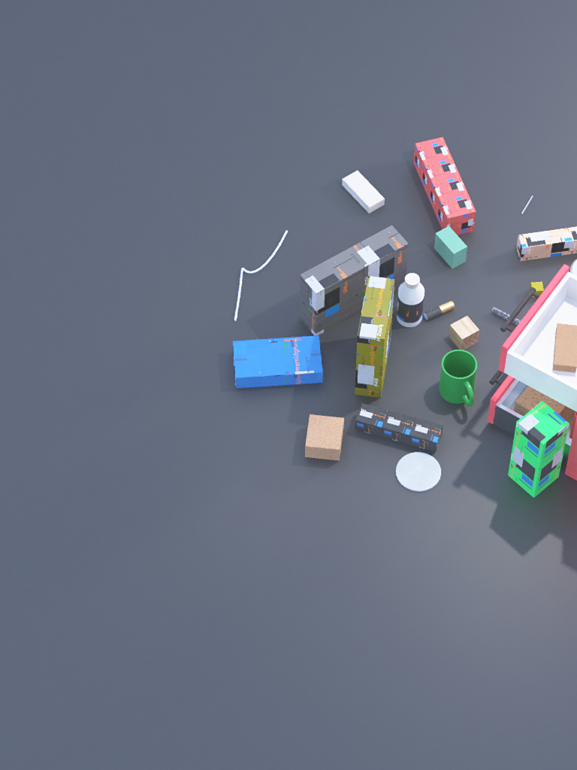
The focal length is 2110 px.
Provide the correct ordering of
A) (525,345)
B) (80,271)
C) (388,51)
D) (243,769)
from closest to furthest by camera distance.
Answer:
(243,769) → (525,345) → (80,271) → (388,51)

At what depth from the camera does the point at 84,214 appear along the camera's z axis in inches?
180.43

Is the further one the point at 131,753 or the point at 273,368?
the point at 273,368

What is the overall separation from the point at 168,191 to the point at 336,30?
0.61 meters

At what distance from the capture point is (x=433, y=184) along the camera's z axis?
178.76 inches

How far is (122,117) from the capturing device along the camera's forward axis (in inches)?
186.57

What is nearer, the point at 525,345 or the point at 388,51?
the point at 525,345

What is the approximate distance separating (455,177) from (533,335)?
56.3cm

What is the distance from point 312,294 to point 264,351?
0.16 m

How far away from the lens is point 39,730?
3.90 m

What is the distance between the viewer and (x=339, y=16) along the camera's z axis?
4913 mm

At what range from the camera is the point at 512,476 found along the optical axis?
4194 mm

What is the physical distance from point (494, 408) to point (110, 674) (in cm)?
93.4

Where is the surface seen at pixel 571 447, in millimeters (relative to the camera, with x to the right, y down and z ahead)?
(554, 123, 4127)

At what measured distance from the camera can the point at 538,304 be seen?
13.431 feet

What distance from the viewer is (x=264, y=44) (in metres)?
4.86

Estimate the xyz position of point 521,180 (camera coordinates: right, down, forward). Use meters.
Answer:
(0.514, -0.451, 4.635)
